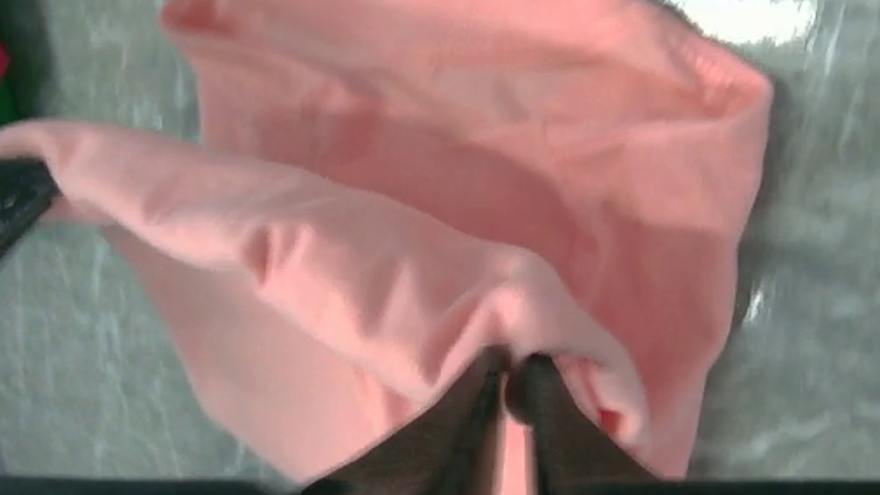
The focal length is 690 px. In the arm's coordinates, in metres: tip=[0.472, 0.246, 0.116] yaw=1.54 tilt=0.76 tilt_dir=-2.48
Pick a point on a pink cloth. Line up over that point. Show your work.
Pink cloth: at (438, 175)
Where the gripper would land: (659, 266)
Error right in the image: about -0.087 m
Error up in the image: about 0.021 m
Image right, in the arm's axes = (cos(yaw), sin(yaw)) = (cos(1.54), sin(1.54)) = (0.031, 1.000)
Image up, in the arm's axes = (-sin(yaw), cos(yaw)) = (-1.000, 0.031)
Move = error right * image right + error up * image up = -0.087 * (0.031, 1.000) + 0.021 * (-1.000, 0.031) = (-0.024, -0.086) m
Goal = tip + move = (0.472, 0.246) + (-0.024, -0.086) = (0.448, 0.160) m
Length of the move = sqrt((-0.024)^2 + (-0.086)^2) = 0.089 m
Lined up before moving (within 0.02 m)? 0.089 >= 0.02, so no
